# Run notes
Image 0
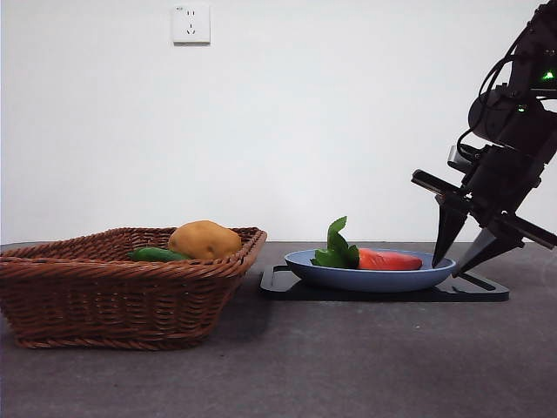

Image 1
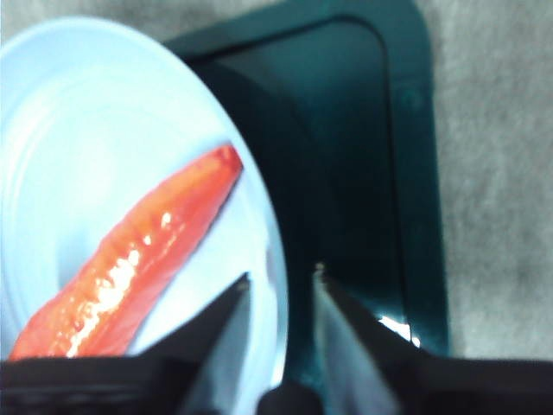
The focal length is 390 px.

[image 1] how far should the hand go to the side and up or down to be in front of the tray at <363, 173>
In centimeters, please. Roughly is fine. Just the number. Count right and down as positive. [+3, -4]
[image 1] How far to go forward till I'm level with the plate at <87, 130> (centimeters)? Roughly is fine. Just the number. 8
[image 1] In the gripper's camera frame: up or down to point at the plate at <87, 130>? up
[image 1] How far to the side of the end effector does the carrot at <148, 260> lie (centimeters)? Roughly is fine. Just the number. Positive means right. -5
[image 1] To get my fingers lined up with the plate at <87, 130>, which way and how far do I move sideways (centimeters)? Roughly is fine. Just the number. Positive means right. -9
